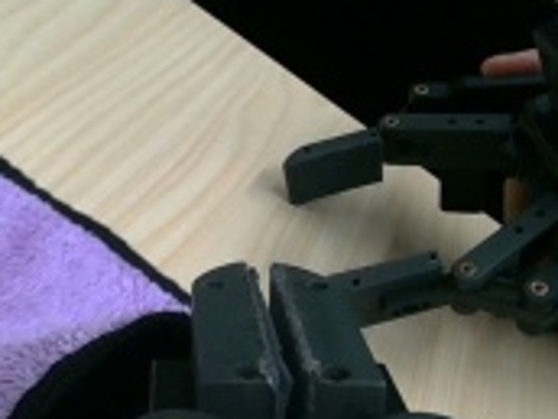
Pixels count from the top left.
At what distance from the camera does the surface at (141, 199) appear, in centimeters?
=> 24.9
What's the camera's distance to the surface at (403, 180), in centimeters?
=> 37.3
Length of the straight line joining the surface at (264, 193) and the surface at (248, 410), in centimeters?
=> 22.0
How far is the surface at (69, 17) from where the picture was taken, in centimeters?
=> 31.2
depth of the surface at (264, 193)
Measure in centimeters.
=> 29.4
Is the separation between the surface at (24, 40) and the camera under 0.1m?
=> nope
